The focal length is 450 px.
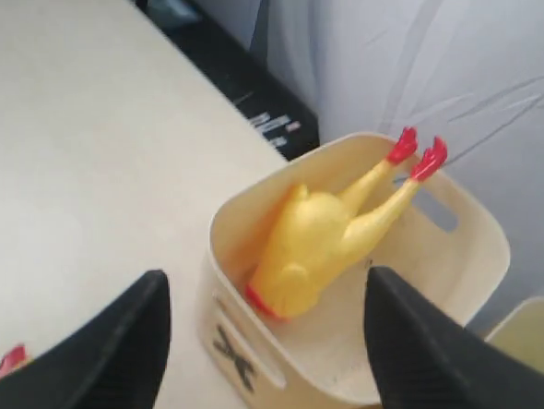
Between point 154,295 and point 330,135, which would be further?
point 330,135

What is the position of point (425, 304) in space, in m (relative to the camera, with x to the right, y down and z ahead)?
(0.032, 0.021, 0.097)

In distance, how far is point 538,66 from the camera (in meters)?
0.456

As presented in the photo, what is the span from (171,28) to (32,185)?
670 millimetres

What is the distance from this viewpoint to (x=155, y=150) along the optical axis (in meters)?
0.549

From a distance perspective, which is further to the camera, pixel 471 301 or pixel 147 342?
pixel 471 301

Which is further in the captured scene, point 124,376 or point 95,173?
point 95,173

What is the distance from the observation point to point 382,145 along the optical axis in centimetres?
45.1

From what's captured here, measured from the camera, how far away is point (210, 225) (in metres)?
0.324

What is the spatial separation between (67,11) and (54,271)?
1.479 feet

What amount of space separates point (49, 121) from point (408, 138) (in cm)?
40.8

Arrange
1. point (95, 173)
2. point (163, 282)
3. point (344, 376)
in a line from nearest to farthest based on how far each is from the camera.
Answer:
point (163, 282), point (344, 376), point (95, 173)

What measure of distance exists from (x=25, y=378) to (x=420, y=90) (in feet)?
1.931

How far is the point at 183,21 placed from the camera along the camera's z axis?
105.7cm

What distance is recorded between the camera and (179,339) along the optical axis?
0.418m

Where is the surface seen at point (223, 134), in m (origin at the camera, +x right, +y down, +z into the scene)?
(-0.064, -0.093, 0.598)

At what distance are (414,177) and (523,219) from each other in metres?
0.214

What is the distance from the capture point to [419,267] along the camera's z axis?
19.30 inches

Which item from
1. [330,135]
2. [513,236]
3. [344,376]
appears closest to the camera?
[344,376]

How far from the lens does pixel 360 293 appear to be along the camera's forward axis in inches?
19.49

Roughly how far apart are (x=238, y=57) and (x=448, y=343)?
1.007m

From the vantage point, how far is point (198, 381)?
15.81 inches

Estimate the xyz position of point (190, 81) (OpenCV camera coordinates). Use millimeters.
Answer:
(-118, -178, 649)
